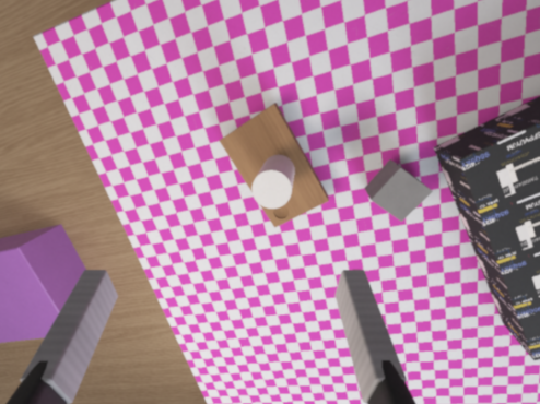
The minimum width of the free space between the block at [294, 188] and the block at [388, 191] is 3.8 cm.
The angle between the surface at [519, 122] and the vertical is 0 deg.
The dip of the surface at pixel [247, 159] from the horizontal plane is 0 deg.
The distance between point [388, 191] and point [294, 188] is 8.9 cm.
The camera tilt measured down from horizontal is 69 deg.
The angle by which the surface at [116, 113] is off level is 0 deg.
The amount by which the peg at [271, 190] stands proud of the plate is 6.5 cm.
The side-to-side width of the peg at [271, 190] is 3.3 cm.
